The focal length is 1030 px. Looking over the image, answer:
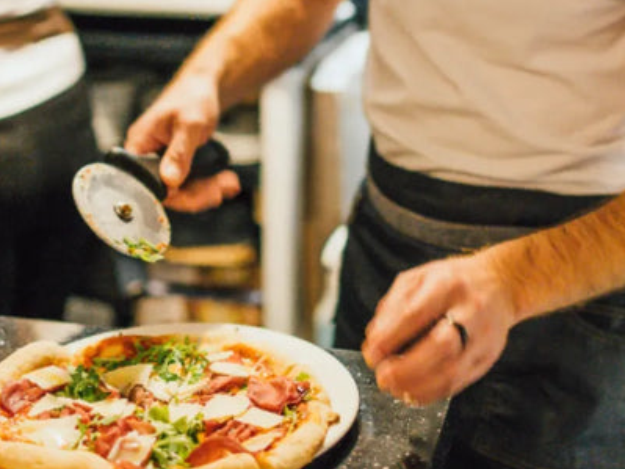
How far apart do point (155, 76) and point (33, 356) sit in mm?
1828

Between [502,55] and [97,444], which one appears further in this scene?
[502,55]

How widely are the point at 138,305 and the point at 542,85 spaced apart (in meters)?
1.89

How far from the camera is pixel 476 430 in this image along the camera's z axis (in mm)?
1334

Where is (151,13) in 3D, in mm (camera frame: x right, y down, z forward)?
(-420, -574, 2697)

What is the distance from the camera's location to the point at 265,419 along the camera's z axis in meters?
1.05

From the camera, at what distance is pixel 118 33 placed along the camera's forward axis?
2.77 metres

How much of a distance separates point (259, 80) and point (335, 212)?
3.53ft

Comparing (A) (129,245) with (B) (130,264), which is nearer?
(A) (129,245)

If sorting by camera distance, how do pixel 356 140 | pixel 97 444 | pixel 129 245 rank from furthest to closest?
pixel 356 140 → pixel 129 245 → pixel 97 444

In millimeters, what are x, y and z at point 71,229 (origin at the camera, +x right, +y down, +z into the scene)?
(-493, -10, 2103)

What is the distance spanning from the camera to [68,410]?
1059 mm

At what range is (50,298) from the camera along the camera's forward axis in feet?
6.96

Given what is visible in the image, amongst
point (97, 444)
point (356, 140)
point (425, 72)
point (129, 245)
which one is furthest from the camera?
point (356, 140)

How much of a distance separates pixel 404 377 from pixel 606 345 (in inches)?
17.9

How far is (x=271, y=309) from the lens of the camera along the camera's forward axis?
2719mm

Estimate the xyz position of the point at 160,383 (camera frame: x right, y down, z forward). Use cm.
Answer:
(-16, 16, 112)

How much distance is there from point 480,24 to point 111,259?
46.6 inches

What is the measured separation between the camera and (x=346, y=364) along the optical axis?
3.86 ft

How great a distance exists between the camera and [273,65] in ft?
5.34

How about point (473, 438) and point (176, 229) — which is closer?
point (473, 438)

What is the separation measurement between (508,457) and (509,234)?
0.28 m

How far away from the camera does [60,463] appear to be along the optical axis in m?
0.92
